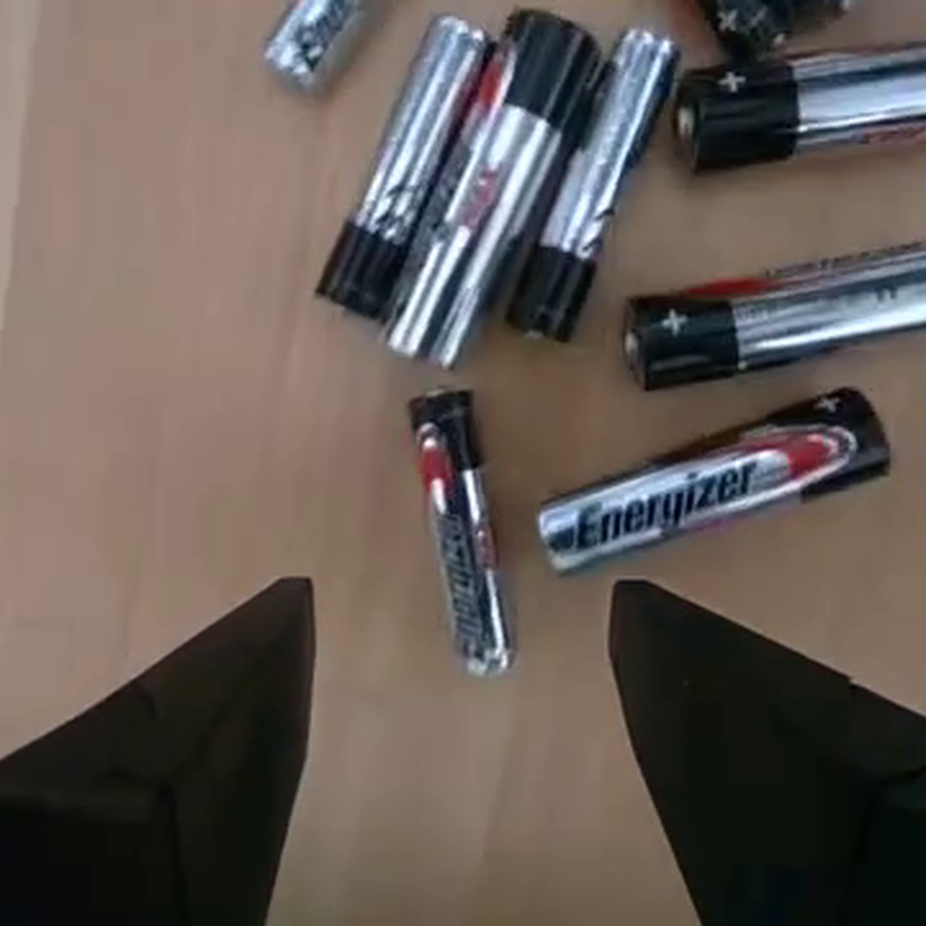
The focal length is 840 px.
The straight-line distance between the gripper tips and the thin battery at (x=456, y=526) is 0.02 meters.
